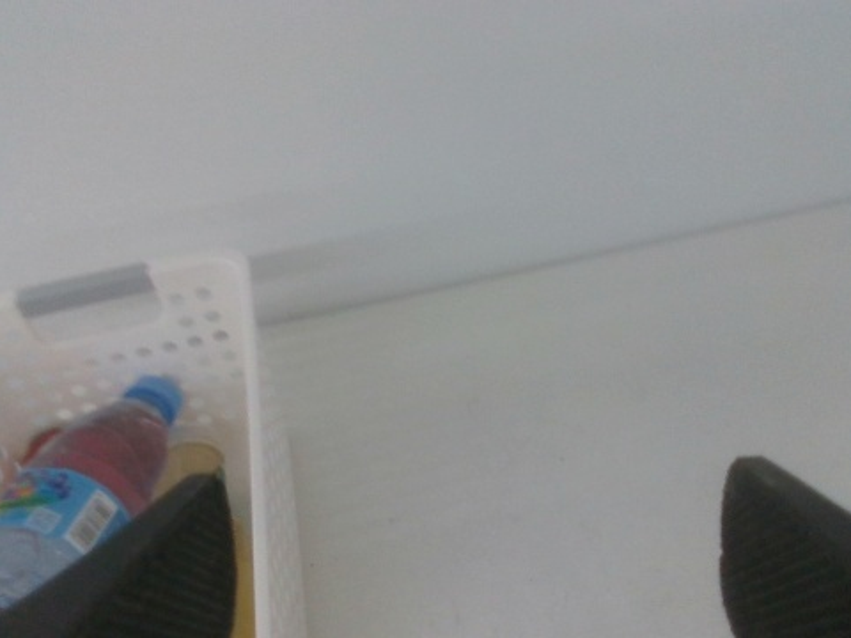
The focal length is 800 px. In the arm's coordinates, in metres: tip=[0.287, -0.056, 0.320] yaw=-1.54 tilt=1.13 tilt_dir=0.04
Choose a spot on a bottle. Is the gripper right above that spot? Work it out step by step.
Bottle: at (80, 490)
Where the gripper would land: below the image
Offset right in the image ≈ -0.186 m
Offset up in the image ≈ 0.146 m
Image right, in the arm's axes = (cos(yaw), sin(yaw)) = (cos(-1.54), sin(-1.54)) = (0.031, -1.000)
Image up, in the arm's axes = (-sin(yaw), cos(yaw)) = (1.000, 0.031)
Move = offset right × image right + offset up × image up = -0.186 × (0.031, -1.000) + 0.146 × (1.000, 0.031) = (0.140, 0.191) m
Target = tip + move = (0.287, -0.056) + (0.140, 0.191) = (0.427, 0.135) m
Distance to move = √(0.140² + 0.191²) = 0.237 m
Lined up (within 0.02 m)? 0.237 ≥ 0.02, so no
